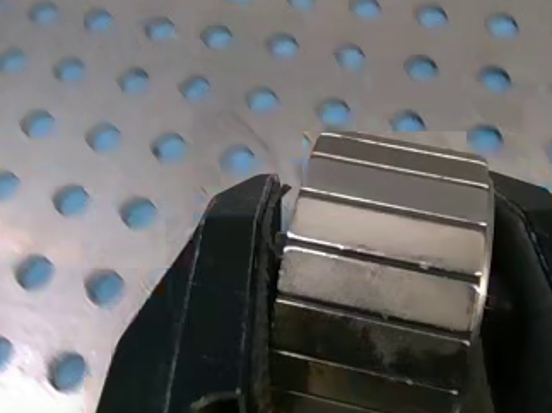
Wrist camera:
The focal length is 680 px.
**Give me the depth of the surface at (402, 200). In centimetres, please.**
Depth: 8.3cm.

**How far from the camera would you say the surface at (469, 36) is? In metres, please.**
Its depth is about 0.148m.

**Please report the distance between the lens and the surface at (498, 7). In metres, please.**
Roughly 0.151m.

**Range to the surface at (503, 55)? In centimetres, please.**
Roughly 14.4cm from the viewpoint.

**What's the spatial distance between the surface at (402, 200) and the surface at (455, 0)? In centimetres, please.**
I get 8.8cm.

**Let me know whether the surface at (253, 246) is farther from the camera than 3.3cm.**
Yep.

